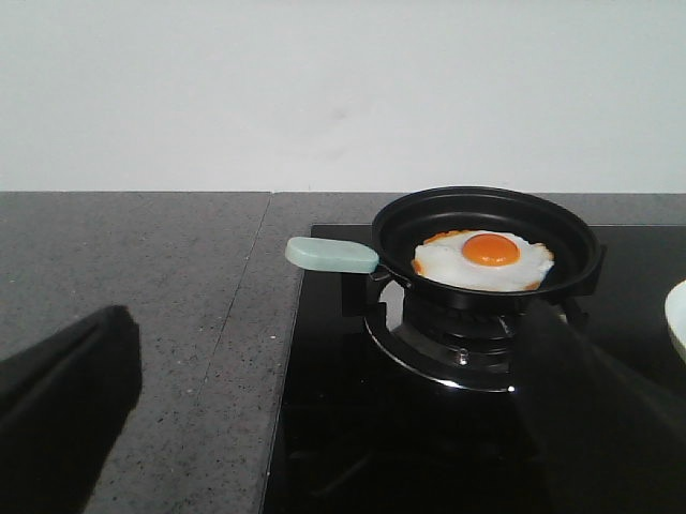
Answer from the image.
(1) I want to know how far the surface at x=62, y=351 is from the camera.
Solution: 3.0 inches.
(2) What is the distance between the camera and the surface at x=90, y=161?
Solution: 26.9 inches.
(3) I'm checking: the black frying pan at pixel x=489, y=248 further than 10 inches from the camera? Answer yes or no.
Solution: Yes.
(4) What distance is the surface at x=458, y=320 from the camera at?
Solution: 15.5 inches.
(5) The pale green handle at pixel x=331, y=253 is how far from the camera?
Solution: 13.0 inches.
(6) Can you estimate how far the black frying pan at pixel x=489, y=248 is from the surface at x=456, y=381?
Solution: 4.0 inches.
